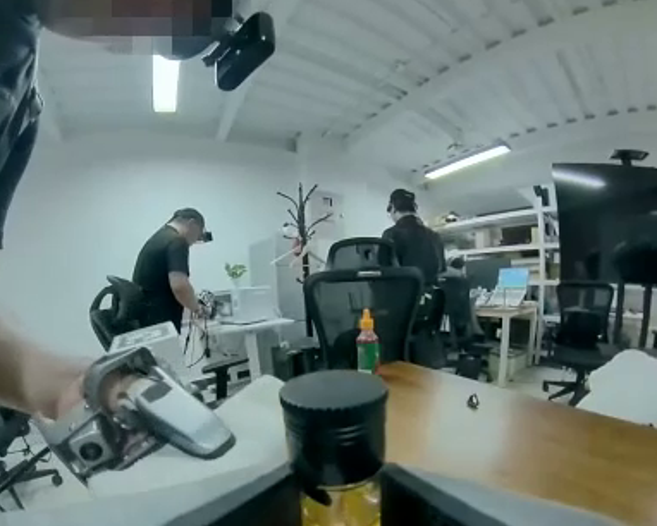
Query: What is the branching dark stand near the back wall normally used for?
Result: It is a coat rack, used for hanging up coats, hats and bags.
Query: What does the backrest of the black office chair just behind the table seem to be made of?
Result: Black mesh with a plastic frame
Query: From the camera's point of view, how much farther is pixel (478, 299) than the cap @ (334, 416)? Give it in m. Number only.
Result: 2.44
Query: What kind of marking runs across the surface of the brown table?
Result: Wood grain
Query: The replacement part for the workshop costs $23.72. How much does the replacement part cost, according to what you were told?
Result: $23.72
